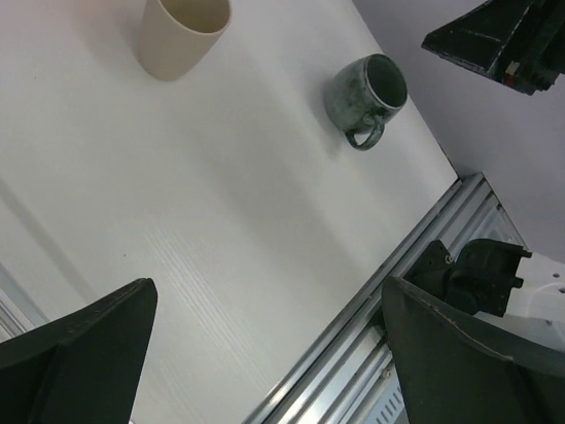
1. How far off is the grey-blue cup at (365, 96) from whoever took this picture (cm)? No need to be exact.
51 centimetres
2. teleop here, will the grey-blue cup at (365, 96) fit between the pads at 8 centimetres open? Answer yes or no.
no
